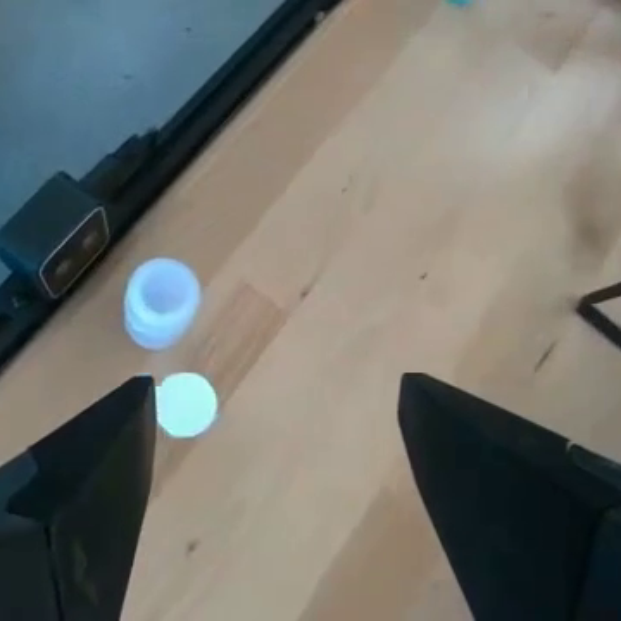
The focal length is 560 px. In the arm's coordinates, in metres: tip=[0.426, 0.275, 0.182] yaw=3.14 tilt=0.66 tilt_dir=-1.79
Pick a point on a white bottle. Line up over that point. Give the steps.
White bottle: pixel (159, 297)
Where the gripper would land: (191, 446)
Offset right in the image ≈ -0.021 m
Offset up in the image ≈ 0.058 m
Image right, in the arm's axes = (cos(yaw), sin(yaw)) = (cos(3.14), sin(3.14)) = (-1.000, 0.002)
Image up, in the arm's axes = (-sin(yaw), cos(yaw)) = (-0.002, -1.000)
Move = offset right * image right + offset up * image up = -0.021 * (-1.000, 0.002) + 0.058 * (-0.002, -1.000) = (0.021, -0.058) m
Target = tip + move = (0.426, 0.275) + (0.021, -0.058) = (0.447, 0.217) m
Length of the move = sqrt(0.021^2 + (-0.058)^2) = 0.062 m
Lined up to begin with (within 0.02 m)? 0.062 >= 0.02, so no
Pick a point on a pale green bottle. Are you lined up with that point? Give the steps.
Pale green bottle: pixel (185, 402)
Where the gripper would land: (191, 446)
Offset right in the image ≈ -0.009 m
Offset up in the image ≈ 0.015 m
Image right, in the arm's axes = (cos(yaw), sin(yaw)) = (cos(3.14), sin(3.14)) = (-1.000, 0.002)
Image up, in the arm's axes = (-sin(yaw), cos(yaw)) = (-0.002, -1.000)
Move = offset right * image right + offset up * image up = -0.009 * (-1.000, 0.002) + 0.015 * (-0.002, -1.000) = (0.009, -0.015) m
Target = tip + move = (0.426, 0.275) + (0.009, -0.015) = (0.435, 0.260) m
Length of the move = sqrt(0.009^2 + (-0.015)^2) = 0.017 m
Lined up (within 0.02 m)? 0.017 < 0.02, so yes
